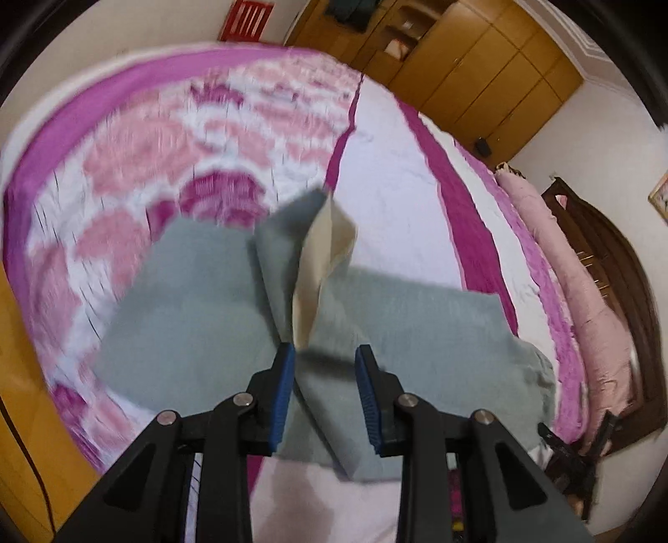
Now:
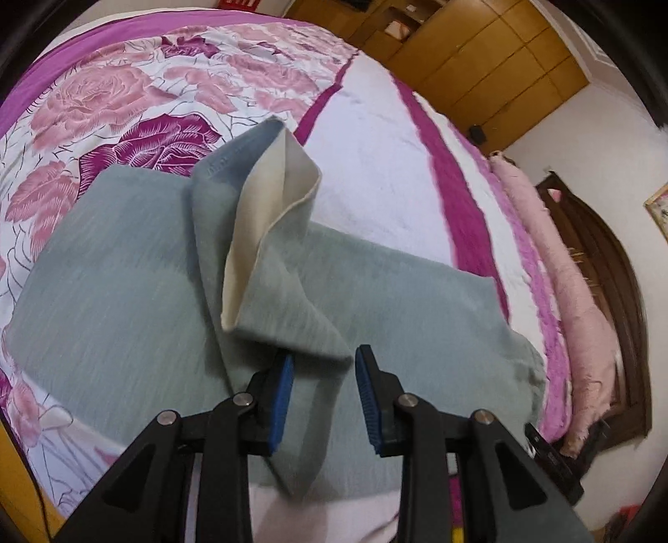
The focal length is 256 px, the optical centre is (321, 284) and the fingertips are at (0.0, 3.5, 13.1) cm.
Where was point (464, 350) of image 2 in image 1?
[474, 359]
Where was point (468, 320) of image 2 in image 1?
[478, 333]
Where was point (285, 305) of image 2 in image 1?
[340, 330]
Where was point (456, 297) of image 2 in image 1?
[467, 314]
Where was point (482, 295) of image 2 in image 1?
[489, 311]
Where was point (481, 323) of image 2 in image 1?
[490, 334]
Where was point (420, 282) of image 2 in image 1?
[435, 304]
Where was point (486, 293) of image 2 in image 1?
[493, 308]
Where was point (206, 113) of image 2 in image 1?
[251, 169]
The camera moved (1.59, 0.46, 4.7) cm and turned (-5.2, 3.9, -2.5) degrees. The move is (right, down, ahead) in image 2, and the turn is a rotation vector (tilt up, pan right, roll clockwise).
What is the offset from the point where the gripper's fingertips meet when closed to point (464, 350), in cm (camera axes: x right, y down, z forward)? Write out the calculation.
Match in image 1: (474, 359)
Lens distortion: too large to triangulate
Estimated depth ≈ 20.8 cm
Right of the camera ≈ 13.4 cm
Down from the camera ≈ 6.2 cm
From the fingertips = (right, down, depth) - fingertips = (13.4, 6.2, 20.8) - (0.0, 3.5, 13.1) = (13.4, 2.7, 7.7) cm
Would the fingertips close on that exact spot? no
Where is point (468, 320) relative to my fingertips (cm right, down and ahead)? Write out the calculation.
Match in image 1: (478, 333)
Lens distortion: too large to triangulate
Estimated depth ≈ 22.1 cm
Right of the camera ≈ 14.5 cm
Down from the camera ≈ 3.6 cm
From the fingertips = (right, down, depth) - fingertips = (14.5, 3.6, 22.1) - (0.0, 3.5, 13.1) = (14.5, 0.1, 9.0) cm
Would the fingertips close on that exact spot? no
